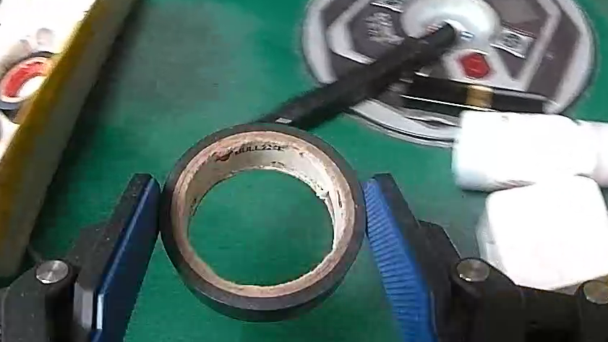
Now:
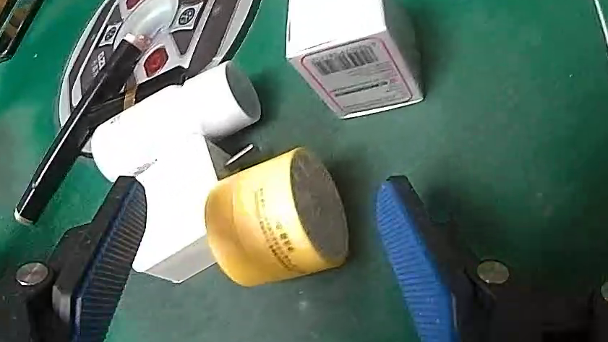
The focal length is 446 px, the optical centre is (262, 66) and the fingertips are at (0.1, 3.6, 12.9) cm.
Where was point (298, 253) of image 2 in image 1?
out of view
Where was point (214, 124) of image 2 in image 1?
[603, 175]
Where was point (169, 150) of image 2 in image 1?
[551, 179]
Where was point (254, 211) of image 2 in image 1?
out of view
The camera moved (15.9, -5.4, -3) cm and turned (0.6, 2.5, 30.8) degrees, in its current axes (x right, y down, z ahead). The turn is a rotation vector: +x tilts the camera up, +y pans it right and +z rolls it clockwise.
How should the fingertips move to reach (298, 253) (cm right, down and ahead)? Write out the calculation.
In image 1: out of view, so can't triangulate
Depth: about 11.7 cm
Right of the camera: about 1.0 cm
Down from the camera: about 5.2 cm
From the fingertips = (right, down, depth) - fingertips = (1.0, 5.2, 11.7) - (0.1, 3.6, 12.9) = (0.9, 1.6, -1.2) cm
Between the fingers? maybe
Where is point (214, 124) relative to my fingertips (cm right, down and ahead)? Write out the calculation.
In image 1: (603, 175)
Lens distortion: too large to triangulate
Depth: about 18.0 cm
Right of the camera = (x - centre x) * depth / focal length = (214 - 262) * 18.0 / 446 = -1.9 cm
Down from the camera = (y - centre y) * depth / focal length = (124 - 66) * 18.0 / 446 = 2.3 cm
From the fingertips = (right, down, depth) - fingertips = (-1.9, 2.3, 18.0) - (0.1, 3.6, 12.9) = (-2.0, -1.3, 5.1) cm
Between the fingers? no
